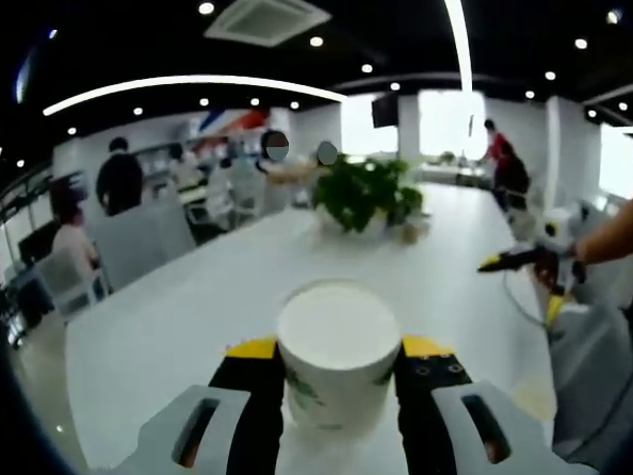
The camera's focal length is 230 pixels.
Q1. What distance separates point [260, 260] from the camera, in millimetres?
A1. 740

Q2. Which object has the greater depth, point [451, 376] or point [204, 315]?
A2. point [204, 315]

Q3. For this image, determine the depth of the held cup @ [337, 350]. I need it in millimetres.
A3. 75

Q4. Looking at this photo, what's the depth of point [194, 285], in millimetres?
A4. 623

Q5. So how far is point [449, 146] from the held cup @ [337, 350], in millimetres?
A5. 5567

